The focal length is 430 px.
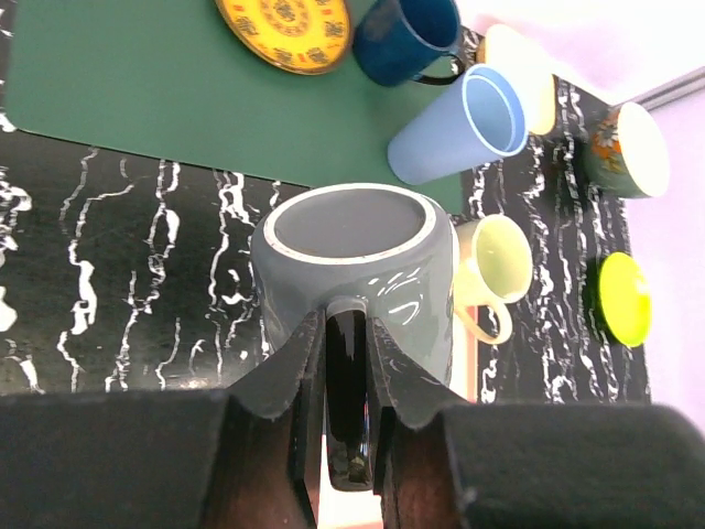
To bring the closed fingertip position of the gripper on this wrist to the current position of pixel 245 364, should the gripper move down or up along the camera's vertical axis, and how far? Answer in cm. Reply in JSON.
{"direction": "down", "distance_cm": 6.1}

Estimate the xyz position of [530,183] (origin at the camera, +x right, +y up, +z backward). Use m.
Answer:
(0.256, 0.123, -0.620)

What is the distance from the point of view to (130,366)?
31.3cm

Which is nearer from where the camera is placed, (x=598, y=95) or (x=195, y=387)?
(x=195, y=387)

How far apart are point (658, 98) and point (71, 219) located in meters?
0.943

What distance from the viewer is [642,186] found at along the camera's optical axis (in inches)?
25.53

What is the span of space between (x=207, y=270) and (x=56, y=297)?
0.347 ft

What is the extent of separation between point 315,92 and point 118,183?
0.701 ft

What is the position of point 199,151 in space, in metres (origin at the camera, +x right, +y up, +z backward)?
(-0.131, 0.100, -0.365)

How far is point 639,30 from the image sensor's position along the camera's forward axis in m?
0.637

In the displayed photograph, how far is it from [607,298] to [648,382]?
0.180m

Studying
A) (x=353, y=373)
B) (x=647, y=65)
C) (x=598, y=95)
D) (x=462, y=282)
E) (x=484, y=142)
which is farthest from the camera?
(x=598, y=95)

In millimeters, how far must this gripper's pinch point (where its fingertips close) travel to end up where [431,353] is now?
38

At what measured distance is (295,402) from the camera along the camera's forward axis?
0.072 metres

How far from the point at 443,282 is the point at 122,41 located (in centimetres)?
34.6

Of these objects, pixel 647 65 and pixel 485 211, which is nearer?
pixel 485 211

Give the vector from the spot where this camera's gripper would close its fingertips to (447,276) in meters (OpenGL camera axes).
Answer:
(0.036, 0.017, -0.009)

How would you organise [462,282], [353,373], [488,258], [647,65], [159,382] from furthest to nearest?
1. [647,65]
2. [488,258]
3. [462,282]
4. [159,382]
5. [353,373]

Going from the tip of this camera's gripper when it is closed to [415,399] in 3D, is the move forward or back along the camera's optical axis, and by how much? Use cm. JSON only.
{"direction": "back", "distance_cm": 7.3}

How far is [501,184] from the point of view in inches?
22.93

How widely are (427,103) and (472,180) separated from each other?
11.1cm

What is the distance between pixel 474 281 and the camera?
0.402m

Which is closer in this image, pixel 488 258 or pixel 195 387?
pixel 195 387

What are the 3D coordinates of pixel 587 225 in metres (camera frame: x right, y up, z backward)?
(0.377, 0.070, -0.689)

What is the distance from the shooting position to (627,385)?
0.676 m

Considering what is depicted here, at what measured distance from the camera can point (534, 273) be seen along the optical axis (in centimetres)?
59.0

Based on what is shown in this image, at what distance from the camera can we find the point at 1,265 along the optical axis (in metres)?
0.282
